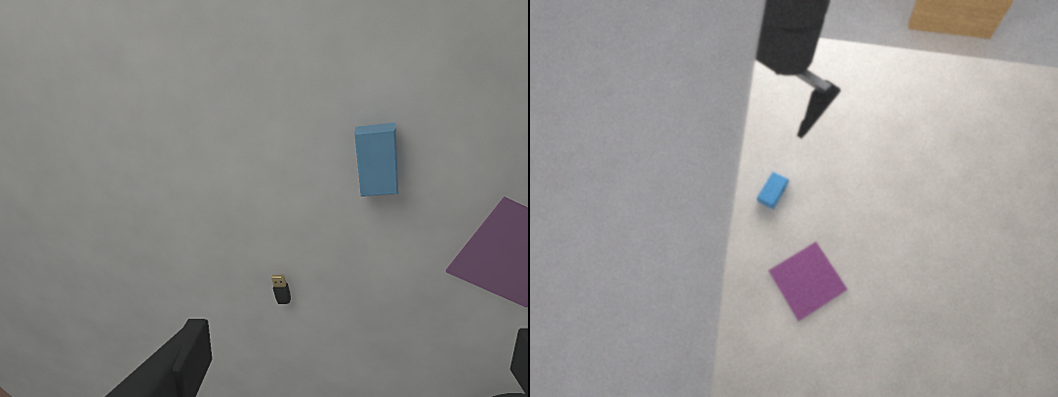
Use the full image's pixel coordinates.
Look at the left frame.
does the gripper need to shift right to line up with the block at column 377, row 159
Reply YES or NO.
Answer:
YES
Does reaching the tile at column 518, row 252 mean moving the hand left or right?
Answer:
right
remaining fingertip advance to the block at column 377, row 159?
Answer:
about 7.0 in
In the direction the fingers point, how far is the tile at column 518, row 252 ahead of the jaws?
Answer:
about 7.6 in
